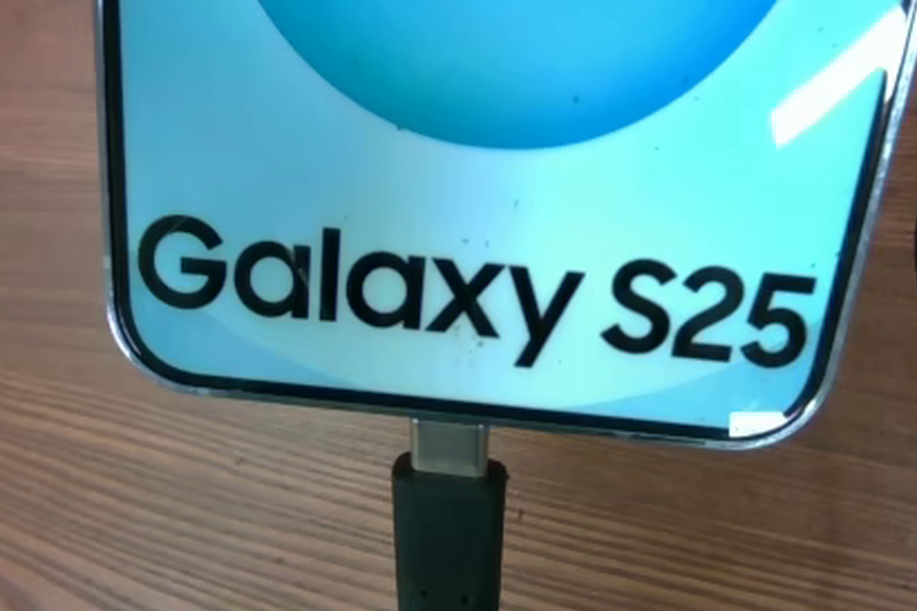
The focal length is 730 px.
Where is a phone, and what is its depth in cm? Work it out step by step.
Location: (490, 211)
Edge pixels: (108, 223), (871, 223)
Span in the image = 871 - 108 = 763 px
True span ~ 6.6 cm
Depth = focal length * true span / span in the image = 730 * 6.6 / 763 = 6.3 cm
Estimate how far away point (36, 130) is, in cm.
43.1
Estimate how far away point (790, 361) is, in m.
0.07
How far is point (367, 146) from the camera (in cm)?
6.1
